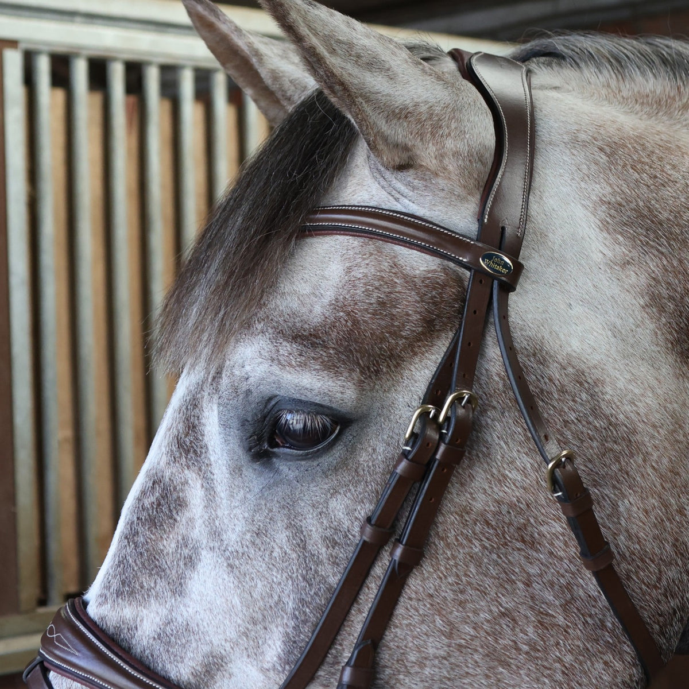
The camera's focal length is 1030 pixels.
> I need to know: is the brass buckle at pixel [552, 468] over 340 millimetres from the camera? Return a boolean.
true
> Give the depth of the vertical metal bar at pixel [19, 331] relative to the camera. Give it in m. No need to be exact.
~1.25 metres
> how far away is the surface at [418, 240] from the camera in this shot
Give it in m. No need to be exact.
~0.70 metres
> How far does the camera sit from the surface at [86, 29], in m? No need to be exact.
~1.30 metres
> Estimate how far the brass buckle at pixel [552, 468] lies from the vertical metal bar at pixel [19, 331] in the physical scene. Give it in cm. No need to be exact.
~79 centimetres
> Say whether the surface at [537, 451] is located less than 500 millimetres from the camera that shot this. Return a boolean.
false
